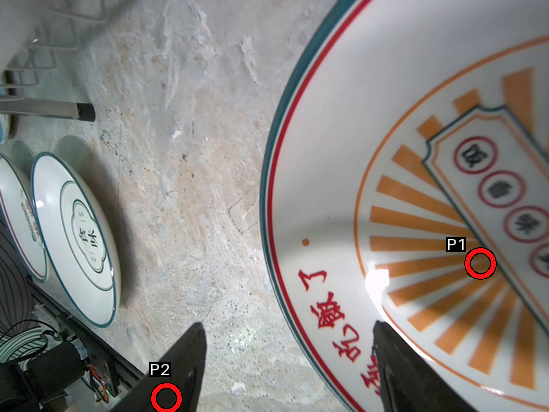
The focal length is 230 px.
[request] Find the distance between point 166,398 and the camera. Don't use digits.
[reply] sixty-seven millimetres
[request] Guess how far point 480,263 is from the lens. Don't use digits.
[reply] eighty-nine millimetres
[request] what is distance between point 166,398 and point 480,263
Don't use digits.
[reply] one hundred nineteen millimetres
